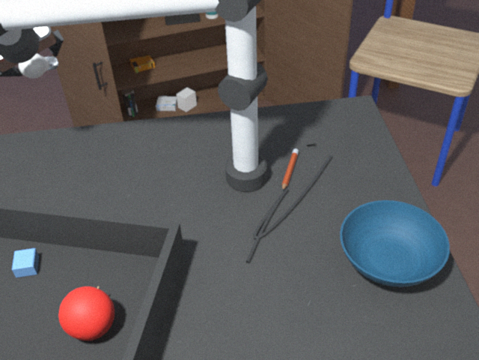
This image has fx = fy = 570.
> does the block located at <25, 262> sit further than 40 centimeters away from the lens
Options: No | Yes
Yes
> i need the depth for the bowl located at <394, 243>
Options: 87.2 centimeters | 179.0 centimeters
87.2 centimeters
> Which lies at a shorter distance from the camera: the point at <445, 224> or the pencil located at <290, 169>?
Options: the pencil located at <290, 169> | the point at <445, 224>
the pencil located at <290, 169>
